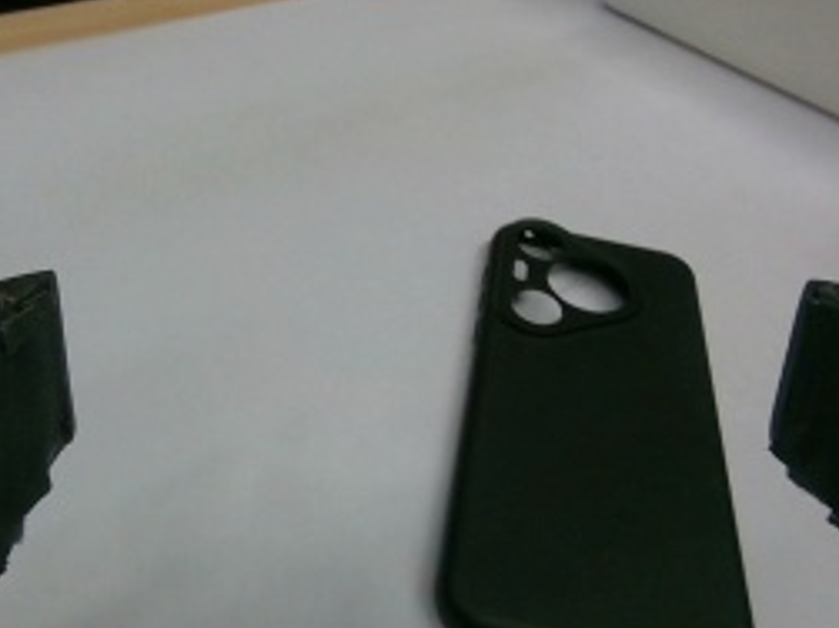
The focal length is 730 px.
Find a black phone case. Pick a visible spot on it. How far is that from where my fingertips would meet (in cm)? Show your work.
Where the fingertips would meet: at (420, 320), depth: about 11.2 cm
Black phone case: at (593, 586), depth: about 17.7 cm
Ahead = object depth - fingertip depth = 17.7 - 11.2 = 6.5 cm
Right of the fingertips: about 4.9 cm
Down from the fingertips: about 6.9 cm
Total distance = sqrt(ahead^2 + right^2 + down^2) = sqrt(6.5^2 + 4.9^2 + 6.9^2) = 10.7 cm
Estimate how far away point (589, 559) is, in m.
0.182
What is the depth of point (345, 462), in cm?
20.9
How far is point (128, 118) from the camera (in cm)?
33.9
